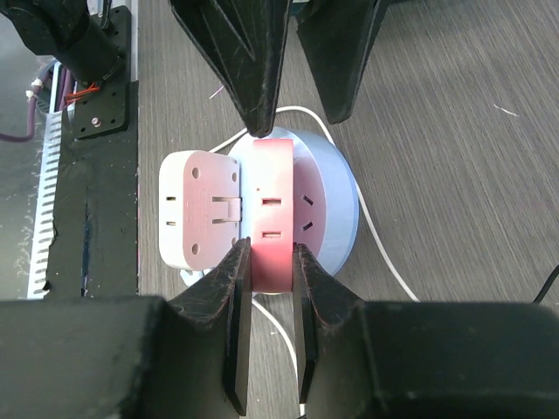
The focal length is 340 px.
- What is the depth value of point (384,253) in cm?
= 29.3
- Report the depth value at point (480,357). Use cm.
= 3.1
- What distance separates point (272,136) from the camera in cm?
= 19.3
